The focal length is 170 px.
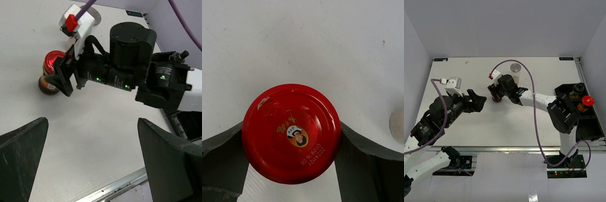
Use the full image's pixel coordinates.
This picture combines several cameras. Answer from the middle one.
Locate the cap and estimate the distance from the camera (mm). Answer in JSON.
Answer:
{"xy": [291, 134], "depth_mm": 103}

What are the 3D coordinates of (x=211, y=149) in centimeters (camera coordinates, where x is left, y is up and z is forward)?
(4.4, -2.3, 7.7)

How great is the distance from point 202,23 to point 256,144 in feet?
0.803

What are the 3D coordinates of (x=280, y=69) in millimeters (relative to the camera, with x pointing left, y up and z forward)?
(35, 49, 253)

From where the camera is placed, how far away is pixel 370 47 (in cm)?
27.5

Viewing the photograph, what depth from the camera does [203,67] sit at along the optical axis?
0.240 m

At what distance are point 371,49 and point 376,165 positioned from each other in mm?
254

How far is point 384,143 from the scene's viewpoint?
25.1cm

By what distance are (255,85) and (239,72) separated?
3.1 cm

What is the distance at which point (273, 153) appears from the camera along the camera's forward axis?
0.101 meters

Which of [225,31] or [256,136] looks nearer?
[256,136]

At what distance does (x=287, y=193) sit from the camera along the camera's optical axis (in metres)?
0.224

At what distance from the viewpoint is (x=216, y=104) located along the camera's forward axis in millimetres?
233

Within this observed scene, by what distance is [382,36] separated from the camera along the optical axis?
28.1cm

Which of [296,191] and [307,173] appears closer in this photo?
[307,173]

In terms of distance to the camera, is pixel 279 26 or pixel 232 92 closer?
pixel 232 92

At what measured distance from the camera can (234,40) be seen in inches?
9.93

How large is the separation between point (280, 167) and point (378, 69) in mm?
237
